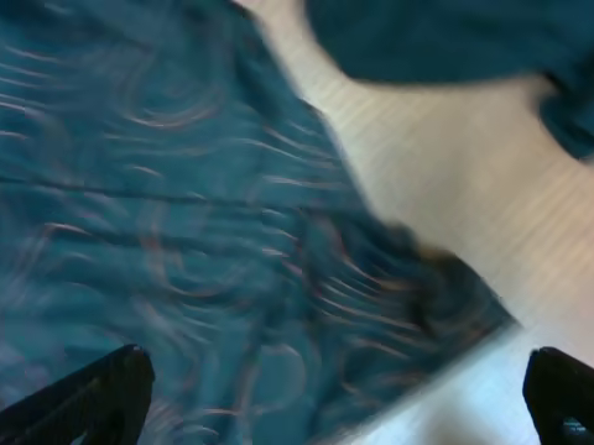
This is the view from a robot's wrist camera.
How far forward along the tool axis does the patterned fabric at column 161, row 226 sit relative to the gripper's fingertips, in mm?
approx. 205 mm
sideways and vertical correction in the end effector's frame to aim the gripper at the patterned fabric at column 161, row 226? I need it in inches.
5.4 in to the left, then 2.4 in down
